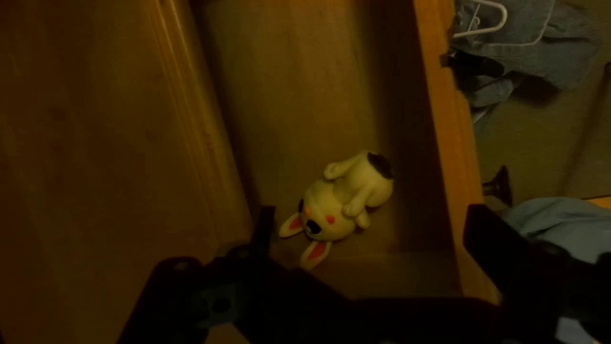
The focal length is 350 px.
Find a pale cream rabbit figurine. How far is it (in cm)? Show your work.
Location: (334, 205)
Endpoints: (311, 184), (359, 227)
Size in the image = sqrt((359 - 311)^2 + (227 - 184)^2) = 64 px
Physical size: about 5.8 cm
Distance = focal length * physical size / size in the image = 350 * 5.8 / 64 = 31.7 cm
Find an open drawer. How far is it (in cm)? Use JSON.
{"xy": [441, 119], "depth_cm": 19.0}
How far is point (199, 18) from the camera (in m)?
0.360
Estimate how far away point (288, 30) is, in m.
0.332
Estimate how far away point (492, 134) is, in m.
0.818
